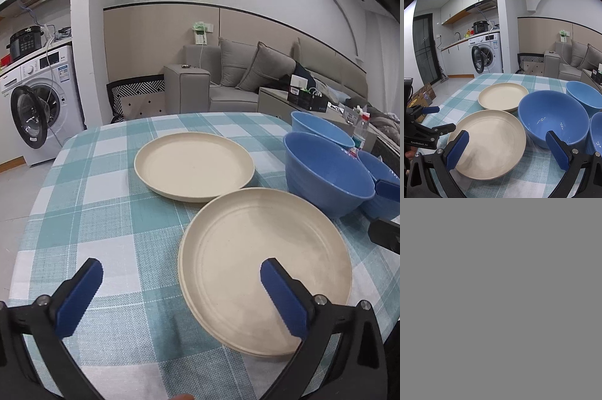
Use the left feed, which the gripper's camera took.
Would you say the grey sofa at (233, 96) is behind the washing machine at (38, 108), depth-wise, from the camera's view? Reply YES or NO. YES
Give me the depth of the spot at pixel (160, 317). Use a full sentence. Seen from the camera, the spot at pixel (160, 317) lies at a depth of 15.1 cm.
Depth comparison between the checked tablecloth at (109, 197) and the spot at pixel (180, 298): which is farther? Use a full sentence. Comparing the spot at pixel (180, 298) and the checked tablecloth at (109, 197), the more distant object is the checked tablecloth at (109, 197).
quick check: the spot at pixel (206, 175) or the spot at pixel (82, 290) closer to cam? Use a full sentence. Out of the spot at pixel (206, 175) and the spot at pixel (82, 290), closest to the camera is the spot at pixel (82, 290).
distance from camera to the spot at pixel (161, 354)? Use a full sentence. Along the camera's viewing axis, the spot at pixel (161, 354) is 12.4 cm out.
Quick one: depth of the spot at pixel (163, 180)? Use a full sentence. In this image, the depth of the spot at pixel (163, 180) is roughly 29.0 cm.
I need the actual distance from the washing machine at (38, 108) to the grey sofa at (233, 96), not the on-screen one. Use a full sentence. Taking depth into account, the washing machine at (38, 108) and the grey sofa at (233, 96) are 124.0 cm apart.
